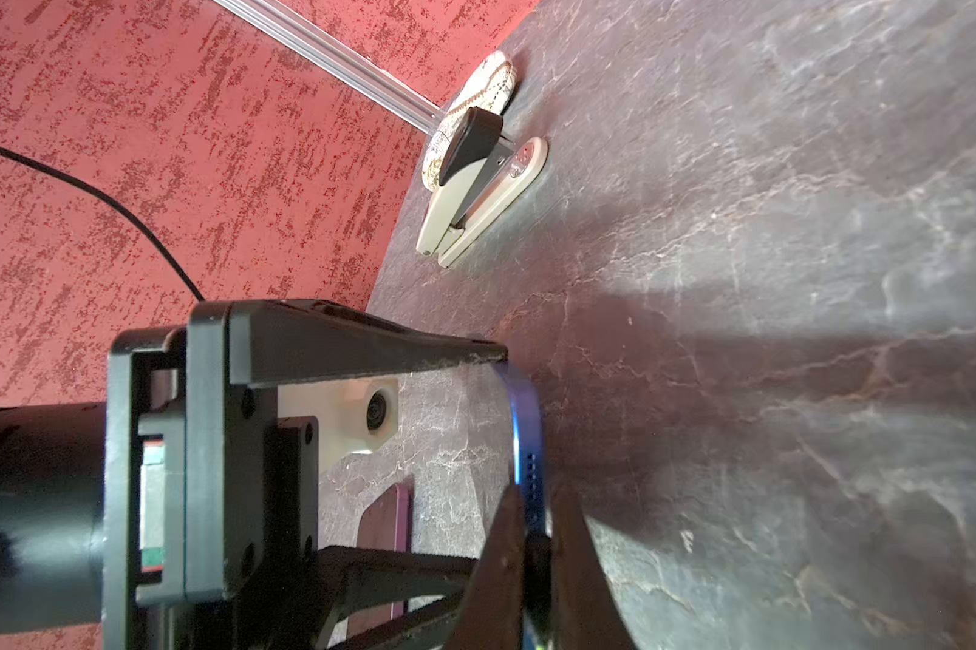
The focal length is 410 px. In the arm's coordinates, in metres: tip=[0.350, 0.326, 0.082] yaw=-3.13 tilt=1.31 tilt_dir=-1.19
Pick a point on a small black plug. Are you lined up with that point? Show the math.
Small black plug: pixel (538, 558)
Where the gripper would land, going straight down: (712, 539)
Gap right in the picture ≈ 0.011 m (measured parallel to the ground, though from here the point appears left of the landing spot)
Gap up in the picture ≈ -0.010 m
Picture right, in the arm's axes = (cos(yaw), sin(yaw)) = (cos(-3.13), sin(-3.13)) = (-1.000, -0.012)
Picture up, in the arm's axes = (-sin(yaw), cos(yaw)) = (0.012, -1.000)
Move = gap right × picture right + gap up × picture up = 0.011 × (-1.000, -0.012) + (-0.010) × (0.012, -1.000) = (-0.011, 0.010) m
Goal = tip + move = (0.350, 0.326) + (-0.011, 0.010) = (0.339, 0.336) m
Distance to move = √((-0.011)² + 0.010²) = 0.015 m
Lined up (within 0.02 m)? 0.015 < 0.02, so yes
